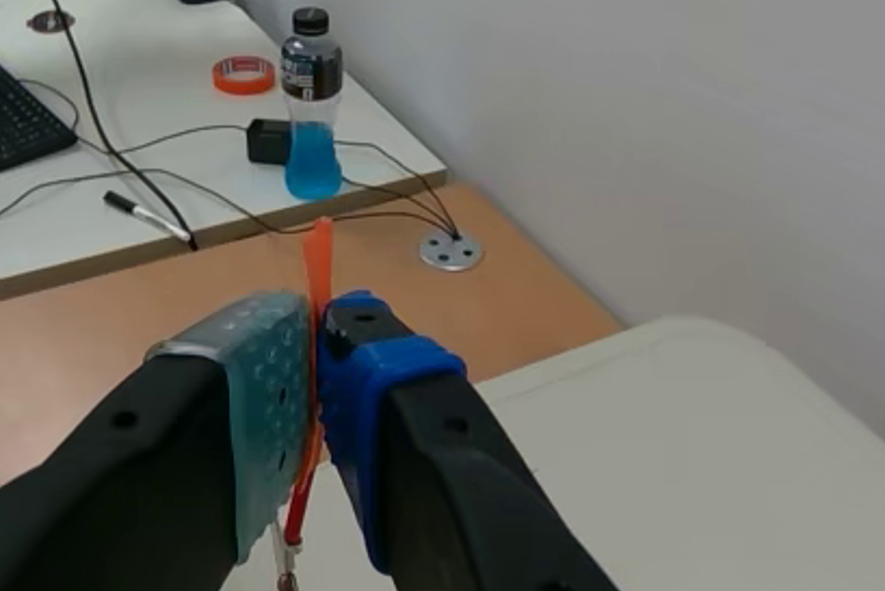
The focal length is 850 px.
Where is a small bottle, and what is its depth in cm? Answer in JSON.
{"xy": [310, 63], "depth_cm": 91.4}
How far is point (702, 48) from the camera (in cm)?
70.1
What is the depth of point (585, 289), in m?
0.949
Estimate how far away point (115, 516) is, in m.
0.079
